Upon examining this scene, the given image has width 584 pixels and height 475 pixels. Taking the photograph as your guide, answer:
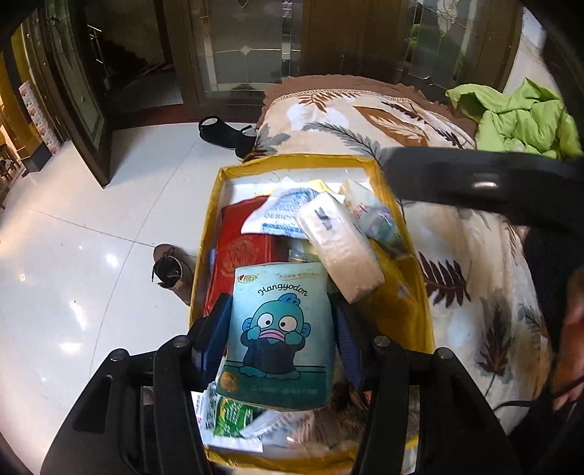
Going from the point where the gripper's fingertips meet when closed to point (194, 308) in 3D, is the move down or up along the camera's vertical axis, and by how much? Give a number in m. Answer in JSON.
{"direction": "down", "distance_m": 0.020}

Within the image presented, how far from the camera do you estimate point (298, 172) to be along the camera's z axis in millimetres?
256

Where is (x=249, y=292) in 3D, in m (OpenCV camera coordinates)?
(-0.015, 0.025, 0.104)

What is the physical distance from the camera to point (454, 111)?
421 mm

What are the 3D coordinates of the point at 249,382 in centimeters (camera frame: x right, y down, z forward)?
(-1.4, 6.3, 8.5)

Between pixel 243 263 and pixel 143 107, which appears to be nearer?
pixel 243 263

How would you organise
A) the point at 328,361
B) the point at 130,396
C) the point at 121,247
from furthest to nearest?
the point at 121,247
the point at 328,361
the point at 130,396

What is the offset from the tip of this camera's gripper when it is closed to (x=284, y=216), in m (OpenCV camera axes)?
(0.003, -0.052, 0.040)

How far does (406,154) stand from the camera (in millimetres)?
62

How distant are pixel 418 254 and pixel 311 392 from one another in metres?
0.221

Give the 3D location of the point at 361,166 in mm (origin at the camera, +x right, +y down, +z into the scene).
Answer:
(94, -86, 243)

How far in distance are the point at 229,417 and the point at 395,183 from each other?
0.571ft

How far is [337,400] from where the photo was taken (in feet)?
0.398

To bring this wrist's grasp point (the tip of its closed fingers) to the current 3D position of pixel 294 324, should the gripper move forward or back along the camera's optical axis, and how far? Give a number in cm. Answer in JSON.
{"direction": "back", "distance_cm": 3.7}

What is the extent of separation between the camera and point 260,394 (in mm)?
82

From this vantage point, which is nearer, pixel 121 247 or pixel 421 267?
pixel 421 267

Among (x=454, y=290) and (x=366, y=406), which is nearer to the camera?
(x=366, y=406)

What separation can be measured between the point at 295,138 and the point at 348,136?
3.46 inches

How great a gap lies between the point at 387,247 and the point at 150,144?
50.72 inches

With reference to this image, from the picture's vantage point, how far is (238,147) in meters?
0.905

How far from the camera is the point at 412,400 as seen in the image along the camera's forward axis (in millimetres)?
111

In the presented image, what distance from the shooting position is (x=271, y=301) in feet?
0.325

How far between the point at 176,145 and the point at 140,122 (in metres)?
0.566

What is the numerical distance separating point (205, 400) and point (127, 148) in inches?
55.14

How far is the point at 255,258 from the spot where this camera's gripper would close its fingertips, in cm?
4.3

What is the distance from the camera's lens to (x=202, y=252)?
0.190m

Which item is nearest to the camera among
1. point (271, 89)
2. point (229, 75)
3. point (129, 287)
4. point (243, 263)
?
point (243, 263)
